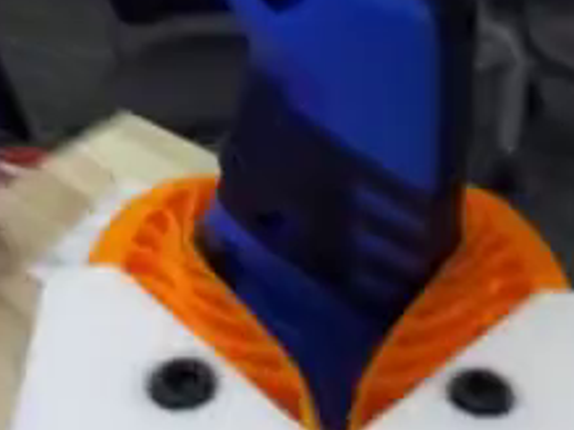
the surface at (53, 119) behind the surface at (412, 205) (depth) = 2.89 meters
z offset the surface at (507, 74) from the surface at (108, 213) = 1.59 meters
estimated depth of the surface at (48, 87) = 3.22 meters
the surface at (53, 119) → the surface at (412, 205) length = 3.01 meters
depth of the surface at (355, 234) = 0.16 meters
the surface at (507, 74) to the surface at (355, 234) straight line = 2.57 meters
